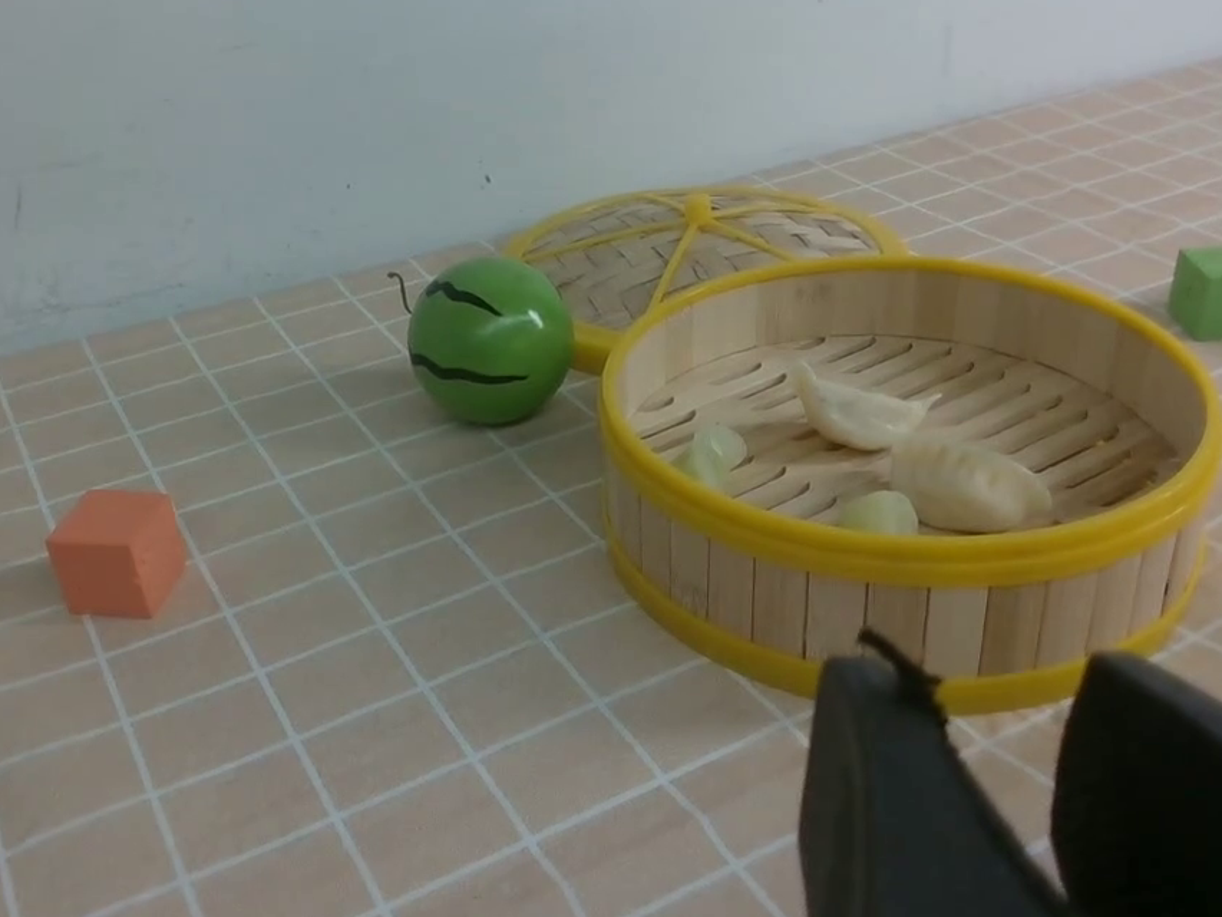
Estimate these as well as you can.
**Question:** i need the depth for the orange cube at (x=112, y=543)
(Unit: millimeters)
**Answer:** 480 mm.

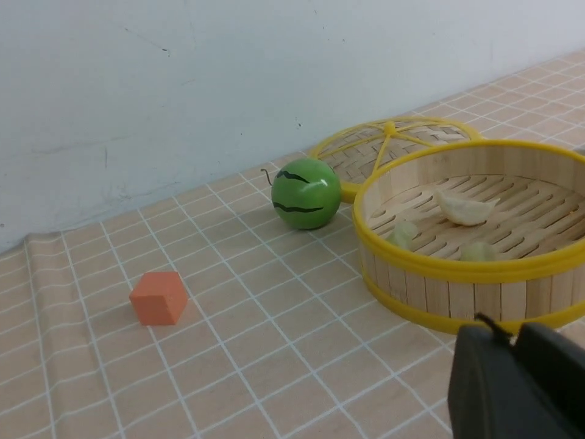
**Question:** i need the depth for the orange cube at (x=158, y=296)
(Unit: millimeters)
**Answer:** 488 mm.

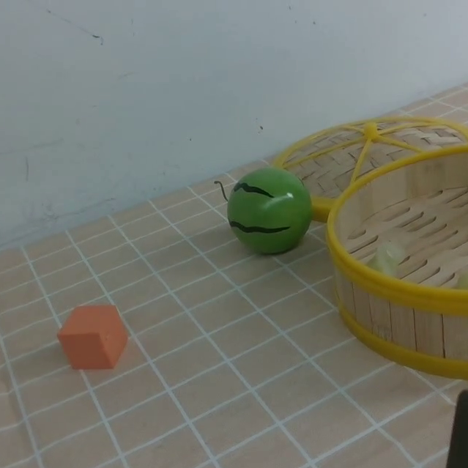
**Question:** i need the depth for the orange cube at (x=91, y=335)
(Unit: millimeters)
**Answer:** 487 mm.

